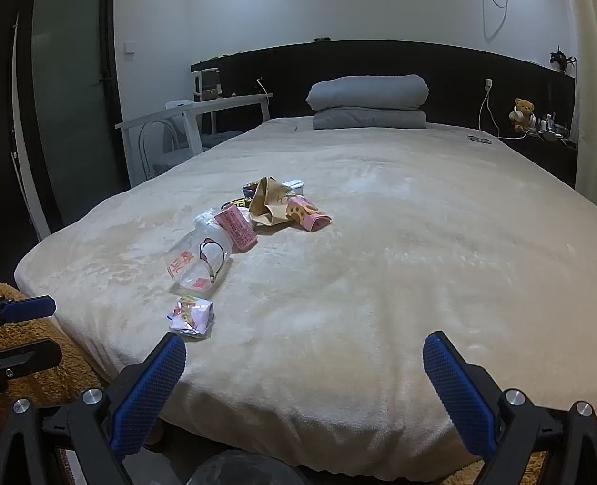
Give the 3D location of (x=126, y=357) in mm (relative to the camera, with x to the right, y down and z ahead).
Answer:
(-209, 136, 290)

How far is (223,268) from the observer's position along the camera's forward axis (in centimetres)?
39.2

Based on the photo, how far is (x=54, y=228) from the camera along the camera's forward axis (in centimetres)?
115.0

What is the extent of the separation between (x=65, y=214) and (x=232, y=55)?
1.649 meters

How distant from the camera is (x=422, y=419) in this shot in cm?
19.9

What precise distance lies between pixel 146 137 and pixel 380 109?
1389 mm

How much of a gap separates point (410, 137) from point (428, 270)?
1027 mm

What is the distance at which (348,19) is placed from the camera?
1.599 meters

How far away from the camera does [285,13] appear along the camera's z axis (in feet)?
5.512

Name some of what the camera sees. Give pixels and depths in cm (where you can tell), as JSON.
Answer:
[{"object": "pink paw-print packet", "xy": [305, 214], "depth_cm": 41.8}, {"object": "pink carton", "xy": [236, 222], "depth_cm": 40.1}, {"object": "brown paper bag", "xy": [269, 204], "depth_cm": 44.9}, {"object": "clear plastic bottle", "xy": [200, 261]}]

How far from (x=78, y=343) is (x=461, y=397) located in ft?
1.525

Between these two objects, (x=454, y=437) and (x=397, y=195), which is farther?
(x=397, y=195)

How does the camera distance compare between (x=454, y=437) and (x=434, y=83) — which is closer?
(x=454, y=437)

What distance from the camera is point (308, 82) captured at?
1.863m

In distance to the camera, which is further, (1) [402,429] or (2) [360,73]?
(2) [360,73]

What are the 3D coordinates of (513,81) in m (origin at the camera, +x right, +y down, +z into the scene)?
(1.486, -1.148, 1.386)

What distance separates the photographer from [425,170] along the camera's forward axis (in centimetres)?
68.0

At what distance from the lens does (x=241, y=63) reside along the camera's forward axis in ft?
6.296
